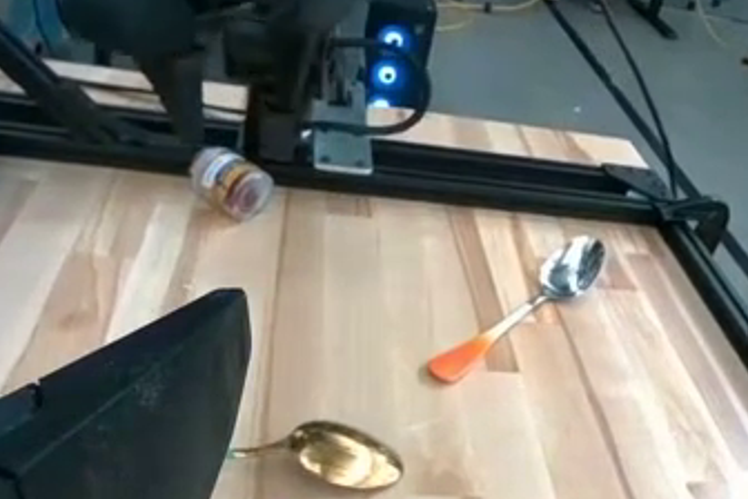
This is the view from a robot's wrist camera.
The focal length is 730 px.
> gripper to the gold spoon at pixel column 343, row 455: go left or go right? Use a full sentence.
To reach the gold spoon at pixel column 343, row 455, the hand has to go left.
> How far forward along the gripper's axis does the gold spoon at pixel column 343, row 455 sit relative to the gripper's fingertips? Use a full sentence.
Looking down the gripper's axis, the fingertips are behind the gold spoon at pixel column 343, row 455 by 22.4 centimeters.
